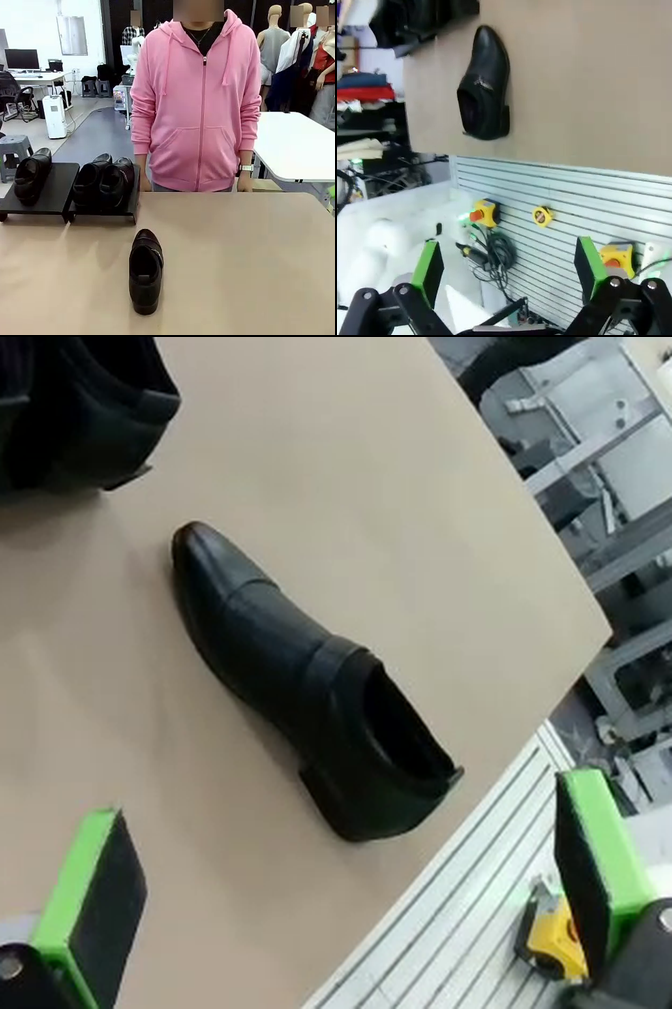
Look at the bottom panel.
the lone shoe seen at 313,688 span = 270 millimeters
